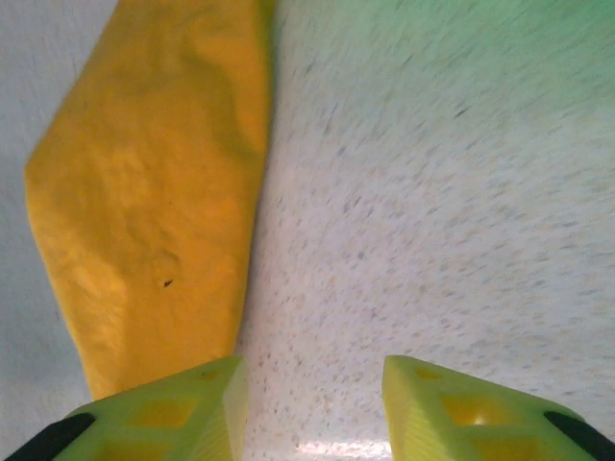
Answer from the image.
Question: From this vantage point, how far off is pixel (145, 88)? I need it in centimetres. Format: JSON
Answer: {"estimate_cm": 25.9}

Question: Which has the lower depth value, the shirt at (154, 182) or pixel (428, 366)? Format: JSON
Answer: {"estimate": "pixel (428, 366)"}

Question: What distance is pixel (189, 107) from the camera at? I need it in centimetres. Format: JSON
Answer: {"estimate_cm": 25.3}

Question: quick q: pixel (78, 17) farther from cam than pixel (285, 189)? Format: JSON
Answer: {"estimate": true}

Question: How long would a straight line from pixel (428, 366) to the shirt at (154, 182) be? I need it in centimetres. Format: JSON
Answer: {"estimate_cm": 23.3}

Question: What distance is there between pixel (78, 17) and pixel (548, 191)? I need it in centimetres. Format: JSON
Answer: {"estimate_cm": 40.8}

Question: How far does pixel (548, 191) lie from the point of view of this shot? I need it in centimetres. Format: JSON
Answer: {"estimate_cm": 19.5}

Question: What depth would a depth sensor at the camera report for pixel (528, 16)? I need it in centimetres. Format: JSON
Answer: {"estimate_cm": 19.6}

